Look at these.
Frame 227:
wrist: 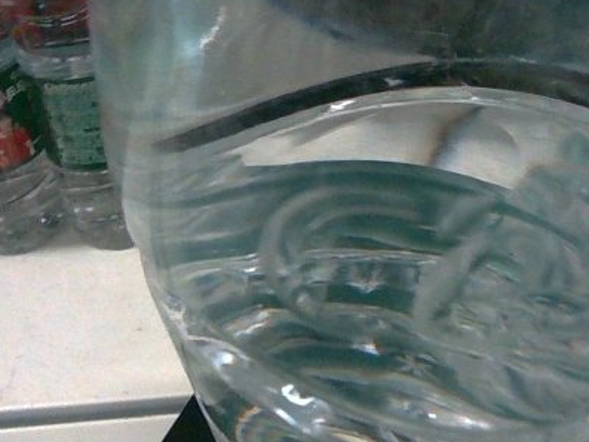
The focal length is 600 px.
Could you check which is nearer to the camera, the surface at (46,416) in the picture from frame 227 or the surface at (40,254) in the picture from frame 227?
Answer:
The surface at (46,416) in the picture from frame 227.
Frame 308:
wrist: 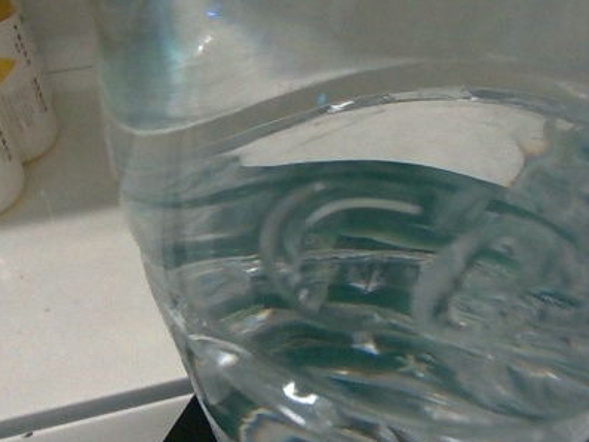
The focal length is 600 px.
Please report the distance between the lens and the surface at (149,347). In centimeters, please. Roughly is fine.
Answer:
Around 29 cm.
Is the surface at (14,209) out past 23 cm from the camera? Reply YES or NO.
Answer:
YES.
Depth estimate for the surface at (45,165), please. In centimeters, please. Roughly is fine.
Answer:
Around 44 cm.
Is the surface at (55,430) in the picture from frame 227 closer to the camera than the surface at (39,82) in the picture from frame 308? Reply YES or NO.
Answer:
YES.
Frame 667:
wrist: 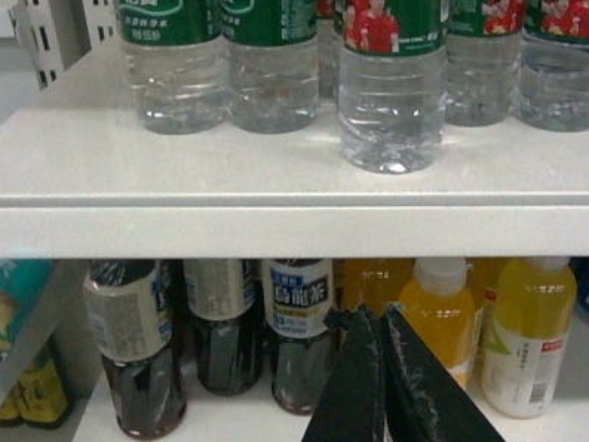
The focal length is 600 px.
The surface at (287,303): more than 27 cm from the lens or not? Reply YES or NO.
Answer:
YES.
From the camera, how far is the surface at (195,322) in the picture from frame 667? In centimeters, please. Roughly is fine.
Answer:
Around 56 cm.
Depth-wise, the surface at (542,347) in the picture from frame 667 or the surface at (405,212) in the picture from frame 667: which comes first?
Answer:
The surface at (405,212) in the picture from frame 667.
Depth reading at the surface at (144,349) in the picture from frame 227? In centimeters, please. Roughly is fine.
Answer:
Around 31 cm.
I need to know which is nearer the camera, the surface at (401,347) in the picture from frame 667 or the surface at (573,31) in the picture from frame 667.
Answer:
The surface at (401,347) in the picture from frame 667.
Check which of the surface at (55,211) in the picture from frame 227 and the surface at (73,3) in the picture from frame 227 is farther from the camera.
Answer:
The surface at (55,211) in the picture from frame 227.
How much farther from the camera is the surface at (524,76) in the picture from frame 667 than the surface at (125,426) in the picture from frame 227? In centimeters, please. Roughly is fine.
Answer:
10 cm.
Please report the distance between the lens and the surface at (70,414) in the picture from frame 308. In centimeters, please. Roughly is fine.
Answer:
Around 27 cm.
